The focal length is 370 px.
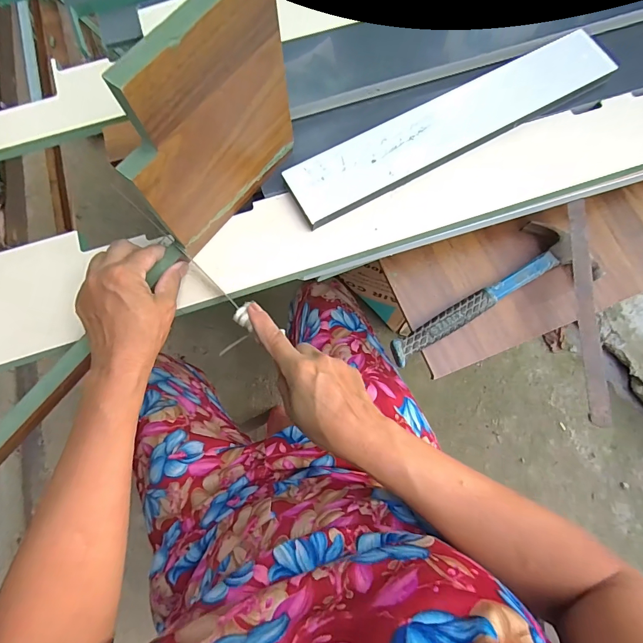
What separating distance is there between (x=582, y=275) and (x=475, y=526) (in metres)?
0.294

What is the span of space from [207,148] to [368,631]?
351mm

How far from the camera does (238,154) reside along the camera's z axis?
1.141 ft

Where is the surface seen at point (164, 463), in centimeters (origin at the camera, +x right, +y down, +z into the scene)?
(-19.3, 17.5, 46.1)

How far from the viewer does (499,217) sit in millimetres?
423

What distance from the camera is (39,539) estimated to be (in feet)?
0.869

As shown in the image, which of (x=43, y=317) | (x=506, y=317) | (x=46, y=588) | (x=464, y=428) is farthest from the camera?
(x=464, y=428)

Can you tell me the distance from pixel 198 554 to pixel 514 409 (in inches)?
35.58

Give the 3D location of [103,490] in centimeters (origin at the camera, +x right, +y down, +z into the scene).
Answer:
(-16.7, 12.9, 28.6)

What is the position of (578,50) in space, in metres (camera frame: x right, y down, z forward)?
(0.290, -0.305, 0.423)

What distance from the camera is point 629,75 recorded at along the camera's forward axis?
0.442 meters

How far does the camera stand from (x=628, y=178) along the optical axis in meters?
0.424

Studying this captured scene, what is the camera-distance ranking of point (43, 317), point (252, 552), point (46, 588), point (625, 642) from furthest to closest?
1. point (43, 317)
2. point (252, 552)
3. point (46, 588)
4. point (625, 642)

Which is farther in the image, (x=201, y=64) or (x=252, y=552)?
(x=252, y=552)

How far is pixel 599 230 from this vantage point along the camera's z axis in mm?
488

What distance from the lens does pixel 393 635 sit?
0.202 m

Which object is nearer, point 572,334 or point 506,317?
point 506,317

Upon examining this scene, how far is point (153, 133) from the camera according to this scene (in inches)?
10.15

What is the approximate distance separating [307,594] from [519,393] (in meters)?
0.951

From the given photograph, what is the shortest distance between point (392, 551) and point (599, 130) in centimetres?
48.6

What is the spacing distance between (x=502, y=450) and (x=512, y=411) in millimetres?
109

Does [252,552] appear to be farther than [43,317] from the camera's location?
No

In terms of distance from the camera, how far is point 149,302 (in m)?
0.327
